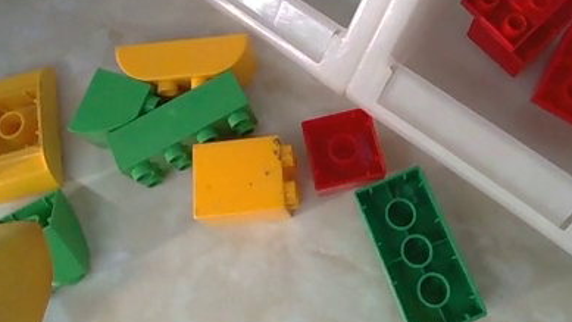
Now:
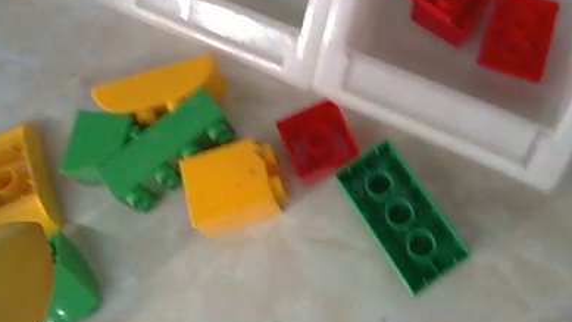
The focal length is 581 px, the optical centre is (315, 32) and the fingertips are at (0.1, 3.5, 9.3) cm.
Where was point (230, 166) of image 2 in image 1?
[244, 163]
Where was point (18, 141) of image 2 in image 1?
[33, 88]
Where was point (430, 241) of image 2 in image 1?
[443, 287]
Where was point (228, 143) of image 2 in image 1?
[248, 135]
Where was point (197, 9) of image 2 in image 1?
out of view
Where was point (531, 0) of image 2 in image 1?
out of view
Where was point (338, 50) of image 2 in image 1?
[382, 60]
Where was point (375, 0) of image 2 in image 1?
[433, 11]
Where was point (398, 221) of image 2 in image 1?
[413, 260]
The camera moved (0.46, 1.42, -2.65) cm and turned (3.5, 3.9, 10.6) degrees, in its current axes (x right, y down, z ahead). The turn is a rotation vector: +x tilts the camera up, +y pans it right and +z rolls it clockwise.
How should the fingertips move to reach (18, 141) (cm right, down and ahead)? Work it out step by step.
Same point in image 1: (33, 88)
Lens distortion: small
Without the rotation = (33, 88) rotated by (-3.5, -3.9, -10.6) degrees = (-1, 184)
Shift in y = 184 - 141 = 43 px
Pixels from centre = 184 - 32 = 152 px
Depth = (focal length * move down - pixels from centre * move ahead) / shift = (581 * 1.42 - 152 * (-2.65)) / 43 = (825.02 - (-402.8)) / 43 = 1227.82 / 43 = 28.6 cm
Right of the camera ~ -14.8 cm
Down from the camera ~ 5.4 cm
From the fingertips = (right, down, depth) - fingertips = (-14.8, 5.4, 28.6) - (0.1, 3.5, 9.3) = (-14.9, 1.9, 19.3) cm
Would the fingertips close on that exact spot? no
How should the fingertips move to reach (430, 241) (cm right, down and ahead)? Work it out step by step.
Same point in image 1: (443, 287)
Lens distortion: small
Without the rotation = (443, 287) rotated by (-3.5, -3.9, -10.6) degrees = (454, 301)
Shift in y = 301 - 241 = 60 px
Pixels from centre = 301 - 32 = 269 px
Depth = (focal length * move down - pixels from centre * move ahead) / shift = (581 * 1.42 - 269 * (-2.65)) / 60 = (825.02 - (-712.85)) / 60 = 1537.87 / 60 = 25.6 cm
Right of the camera = (x - centre x) * depth / focal length = (430 - 315) * 25.6 / 581 = 5.1 cm
Down from the camera = (y - centre y) * depth / focal length = (241 - 32) * 25.6 / 581 = 9.2 cm
From the fingertips = (right, down, depth) - fingertips = (5.1, 9.2, 25.6) - (0.1, 3.5, 9.3) = (5.0, 5.7, 16.3) cm
Would the fingertips close on that exact spot? no
